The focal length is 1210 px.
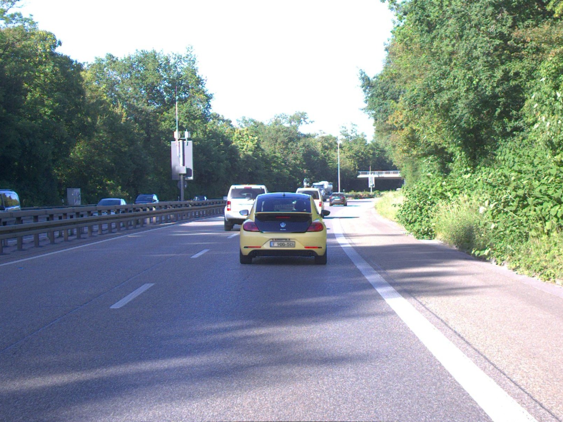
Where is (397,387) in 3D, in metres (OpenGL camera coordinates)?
(0.89, -1.36, -9.32)

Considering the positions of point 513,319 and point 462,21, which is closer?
point 513,319

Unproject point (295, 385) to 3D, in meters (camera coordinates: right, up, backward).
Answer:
(0.11, -1.37, -9.52)

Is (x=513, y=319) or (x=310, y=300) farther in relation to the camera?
(x=310, y=300)

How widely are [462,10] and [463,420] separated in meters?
36.2

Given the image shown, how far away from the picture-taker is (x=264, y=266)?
913 inches

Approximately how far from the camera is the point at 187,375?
32.4 ft

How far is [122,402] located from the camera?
8537 millimetres

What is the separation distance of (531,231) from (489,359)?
13823 mm

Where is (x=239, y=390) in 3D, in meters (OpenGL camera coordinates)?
(-0.32, -1.35, -9.14)

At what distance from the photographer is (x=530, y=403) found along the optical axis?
8.70 m

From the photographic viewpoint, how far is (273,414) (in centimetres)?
820

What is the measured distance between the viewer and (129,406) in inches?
331

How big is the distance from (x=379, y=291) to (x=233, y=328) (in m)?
5.27

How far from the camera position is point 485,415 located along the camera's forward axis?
27.5ft

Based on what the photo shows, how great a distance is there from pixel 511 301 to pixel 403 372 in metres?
6.71

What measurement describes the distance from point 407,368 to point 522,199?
48.5 feet

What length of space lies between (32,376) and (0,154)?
7012 cm

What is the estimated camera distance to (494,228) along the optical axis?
28.7 meters

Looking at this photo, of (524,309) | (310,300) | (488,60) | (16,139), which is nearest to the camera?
(524,309)

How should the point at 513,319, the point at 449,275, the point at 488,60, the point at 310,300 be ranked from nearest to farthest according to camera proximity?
the point at 513,319, the point at 310,300, the point at 449,275, the point at 488,60

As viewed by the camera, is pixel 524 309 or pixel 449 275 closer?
pixel 524 309

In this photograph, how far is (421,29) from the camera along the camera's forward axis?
174 ft
